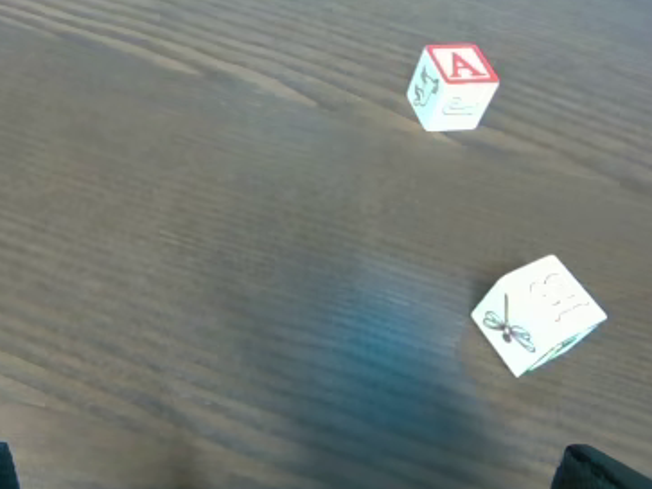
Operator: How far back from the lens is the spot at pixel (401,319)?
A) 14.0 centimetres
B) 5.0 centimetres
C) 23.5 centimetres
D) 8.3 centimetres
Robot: C
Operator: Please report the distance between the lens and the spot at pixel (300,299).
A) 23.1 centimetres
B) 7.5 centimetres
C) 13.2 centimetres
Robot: A
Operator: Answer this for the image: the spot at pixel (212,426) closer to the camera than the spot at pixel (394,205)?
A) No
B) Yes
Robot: B
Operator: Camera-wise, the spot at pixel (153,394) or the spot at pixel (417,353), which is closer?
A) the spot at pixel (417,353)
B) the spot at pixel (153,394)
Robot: B
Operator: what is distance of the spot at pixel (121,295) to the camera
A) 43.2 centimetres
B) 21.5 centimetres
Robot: B
